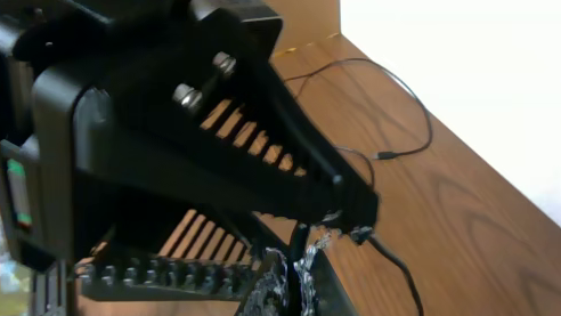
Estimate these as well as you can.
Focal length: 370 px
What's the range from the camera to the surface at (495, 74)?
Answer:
It's about 56.2 cm away.
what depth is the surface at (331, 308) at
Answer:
Somewhere near 6.4 cm.
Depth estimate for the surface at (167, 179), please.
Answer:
It's roughly 8.5 cm from the lens.
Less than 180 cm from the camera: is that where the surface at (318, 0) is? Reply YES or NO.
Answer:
YES.
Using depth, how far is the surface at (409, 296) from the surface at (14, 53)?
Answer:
Somewhere around 55.7 cm.
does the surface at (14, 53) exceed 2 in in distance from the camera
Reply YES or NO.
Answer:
YES.
